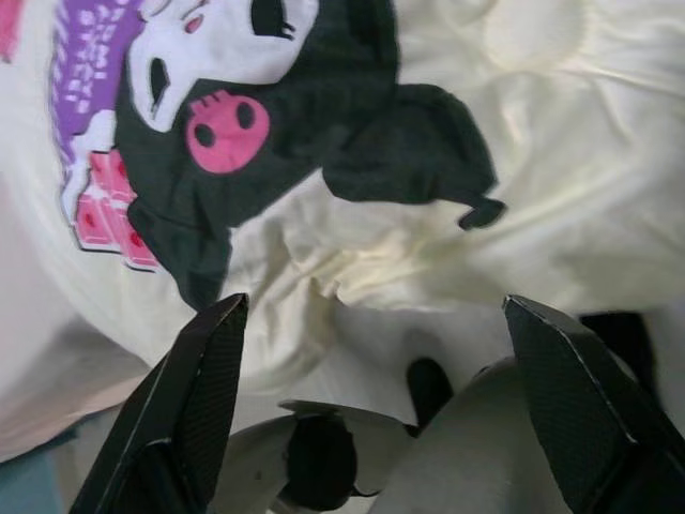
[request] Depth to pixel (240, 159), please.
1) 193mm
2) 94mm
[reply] 1
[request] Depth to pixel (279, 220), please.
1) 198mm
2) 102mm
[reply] 1
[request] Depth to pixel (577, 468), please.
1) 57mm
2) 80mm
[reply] 2
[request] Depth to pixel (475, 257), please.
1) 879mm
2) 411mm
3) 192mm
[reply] 3
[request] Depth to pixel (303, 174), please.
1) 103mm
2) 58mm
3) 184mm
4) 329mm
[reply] 3
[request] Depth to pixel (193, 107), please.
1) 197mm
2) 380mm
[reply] 1
